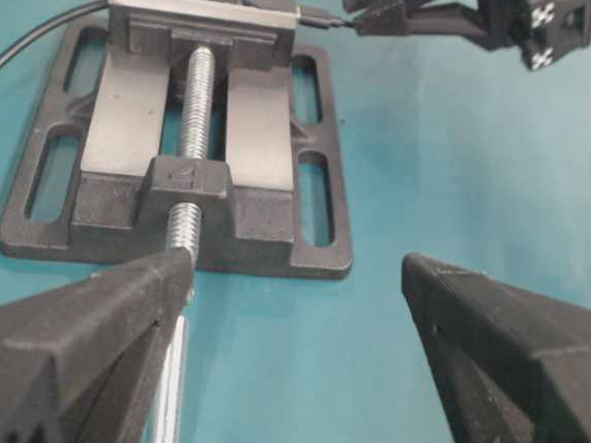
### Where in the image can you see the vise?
(259, 112)

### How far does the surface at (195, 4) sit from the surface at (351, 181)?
12.9 centimeters

